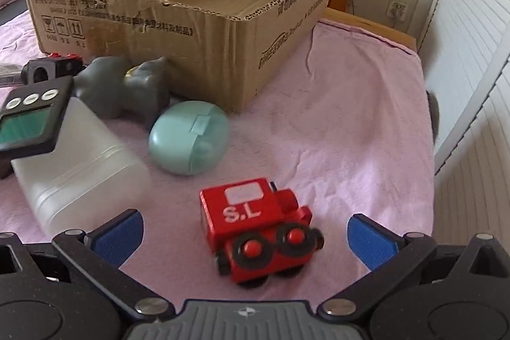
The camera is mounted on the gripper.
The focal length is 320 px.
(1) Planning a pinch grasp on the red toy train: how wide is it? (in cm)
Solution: roughly 5.2 cm
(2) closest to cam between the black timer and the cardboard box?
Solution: the black timer
